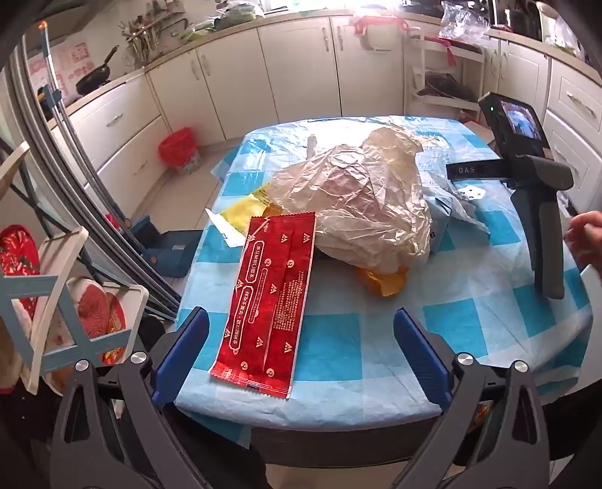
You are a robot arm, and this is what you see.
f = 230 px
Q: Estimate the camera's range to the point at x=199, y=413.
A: Estimated at 0.141m.
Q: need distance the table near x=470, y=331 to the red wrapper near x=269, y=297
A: It's about 0.174m.
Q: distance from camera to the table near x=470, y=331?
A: Maybe 0.145m.
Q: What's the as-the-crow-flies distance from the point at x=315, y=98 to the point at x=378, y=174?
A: It's about 1.179m.
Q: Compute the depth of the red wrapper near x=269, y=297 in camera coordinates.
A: Depth: 0.181m.
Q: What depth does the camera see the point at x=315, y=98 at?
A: About 1.096m from the camera.
